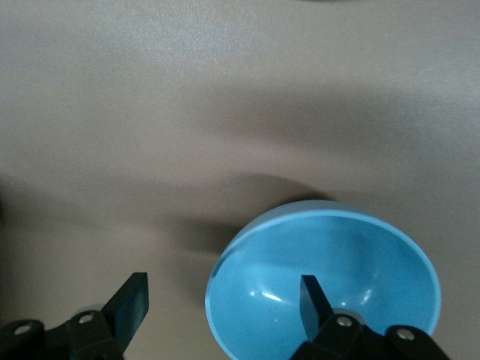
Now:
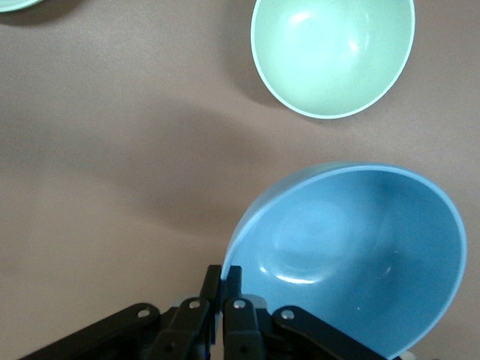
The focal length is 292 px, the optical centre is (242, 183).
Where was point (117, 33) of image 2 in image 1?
out of view
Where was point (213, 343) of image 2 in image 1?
on the gripper
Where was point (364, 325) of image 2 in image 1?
out of view
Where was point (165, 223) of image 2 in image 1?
out of view
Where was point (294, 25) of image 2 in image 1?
out of view
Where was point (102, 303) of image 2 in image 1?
out of view
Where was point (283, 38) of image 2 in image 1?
out of view
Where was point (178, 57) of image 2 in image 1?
out of view
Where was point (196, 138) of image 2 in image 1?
out of view
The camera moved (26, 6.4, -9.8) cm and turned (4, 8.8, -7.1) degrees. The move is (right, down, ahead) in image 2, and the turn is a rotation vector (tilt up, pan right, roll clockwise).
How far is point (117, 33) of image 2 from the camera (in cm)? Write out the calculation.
In image 1: out of view, so can't triangulate
Estimated depth ≈ 27.8 cm
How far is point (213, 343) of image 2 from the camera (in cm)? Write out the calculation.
In image 1: it moves with the camera, so can't triangulate
Estimated depth ≈ 13.2 cm
